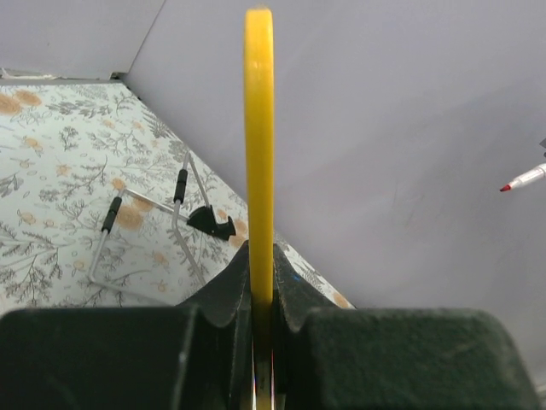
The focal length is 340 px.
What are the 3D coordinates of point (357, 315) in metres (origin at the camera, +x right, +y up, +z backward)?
(0.009, -0.011, -0.034)

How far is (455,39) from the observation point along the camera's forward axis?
0.496 m

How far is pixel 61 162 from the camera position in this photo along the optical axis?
1.321 ft

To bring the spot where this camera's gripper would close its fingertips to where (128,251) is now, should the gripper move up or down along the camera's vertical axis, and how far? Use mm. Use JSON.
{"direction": "down", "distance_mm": 32}

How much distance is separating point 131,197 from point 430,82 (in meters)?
0.483

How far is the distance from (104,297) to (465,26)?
597 millimetres

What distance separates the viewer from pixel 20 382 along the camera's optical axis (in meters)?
0.030

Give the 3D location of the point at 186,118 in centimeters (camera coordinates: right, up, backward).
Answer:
(-15.9, 17.9, -66.7)

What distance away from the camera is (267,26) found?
6.7 centimetres

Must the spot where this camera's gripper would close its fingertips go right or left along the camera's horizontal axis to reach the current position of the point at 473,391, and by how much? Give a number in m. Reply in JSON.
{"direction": "right", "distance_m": 0.020}

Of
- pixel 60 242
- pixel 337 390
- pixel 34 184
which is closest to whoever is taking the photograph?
pixel 337 390

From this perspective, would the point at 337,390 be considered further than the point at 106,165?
No

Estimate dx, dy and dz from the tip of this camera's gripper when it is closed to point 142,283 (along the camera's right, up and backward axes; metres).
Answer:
(-0.135, -0.064, -0.215)

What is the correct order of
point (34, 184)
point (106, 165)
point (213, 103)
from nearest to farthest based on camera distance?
point (34, 184) → point (106, 165) → point (213, 103)

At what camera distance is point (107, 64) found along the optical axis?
61.1 cm

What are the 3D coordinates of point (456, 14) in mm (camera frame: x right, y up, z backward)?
(280, 285, -486)

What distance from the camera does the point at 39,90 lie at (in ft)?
1.518

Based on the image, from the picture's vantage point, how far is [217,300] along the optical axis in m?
0.084

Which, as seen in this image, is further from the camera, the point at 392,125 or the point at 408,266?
the point at 408,266

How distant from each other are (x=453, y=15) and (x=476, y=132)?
17.9cm

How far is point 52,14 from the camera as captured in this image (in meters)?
0.452

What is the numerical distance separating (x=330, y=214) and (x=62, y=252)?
0.455 m

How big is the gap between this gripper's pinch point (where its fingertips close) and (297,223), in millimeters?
522

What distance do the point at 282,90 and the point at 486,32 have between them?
31.7cm

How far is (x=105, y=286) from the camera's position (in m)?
0.333

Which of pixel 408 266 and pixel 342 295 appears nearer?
pixel 408 266

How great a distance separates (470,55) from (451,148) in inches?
5.54
